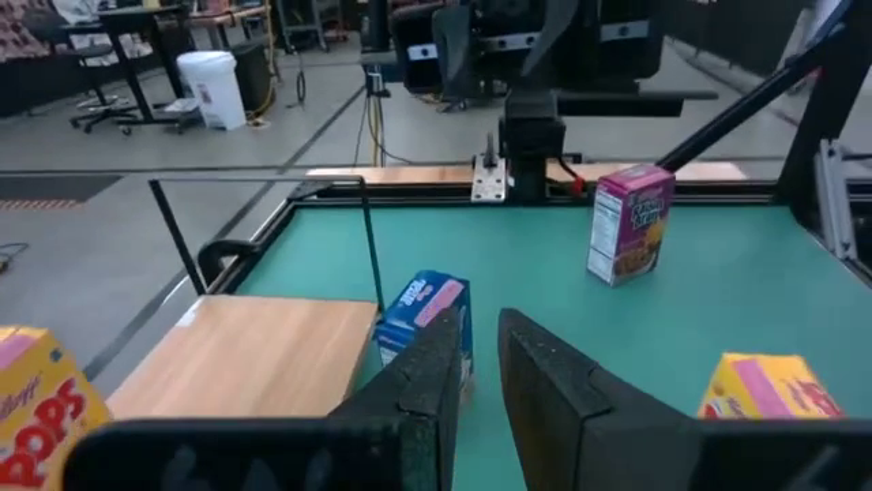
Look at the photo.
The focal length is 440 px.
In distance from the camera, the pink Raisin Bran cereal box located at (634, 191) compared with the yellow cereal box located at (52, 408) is farther.
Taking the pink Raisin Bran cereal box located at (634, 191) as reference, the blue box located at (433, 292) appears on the left side in the photo.
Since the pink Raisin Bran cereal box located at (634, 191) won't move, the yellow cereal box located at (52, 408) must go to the right in the image to meet it.
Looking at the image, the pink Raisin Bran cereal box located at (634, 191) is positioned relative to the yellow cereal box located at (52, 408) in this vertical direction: up.
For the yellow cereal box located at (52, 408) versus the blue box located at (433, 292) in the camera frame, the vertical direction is down.
